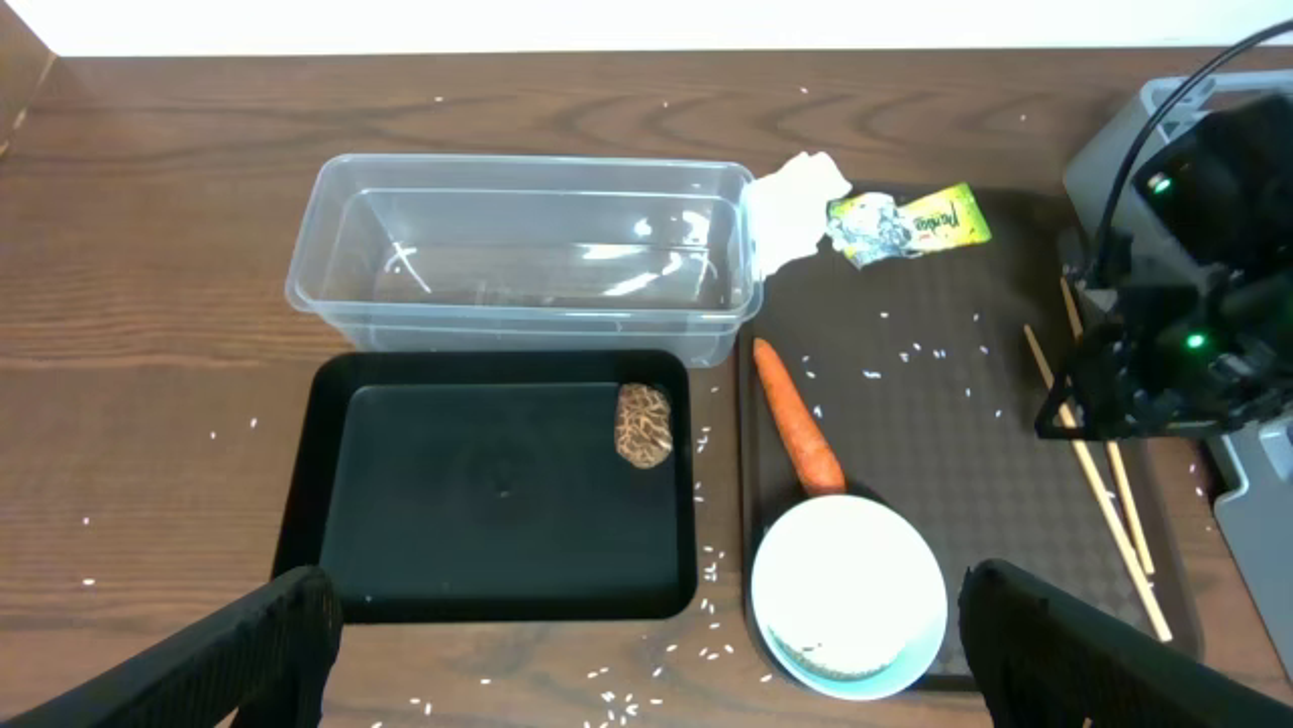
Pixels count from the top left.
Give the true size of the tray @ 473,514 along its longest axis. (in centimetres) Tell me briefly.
It measures roughly 27.5 cm.
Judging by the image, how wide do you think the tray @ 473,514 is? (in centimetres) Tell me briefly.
roughly 18.7 cm
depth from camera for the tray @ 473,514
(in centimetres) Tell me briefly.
The camera is 46.8 cm from the tray @ 473,514.
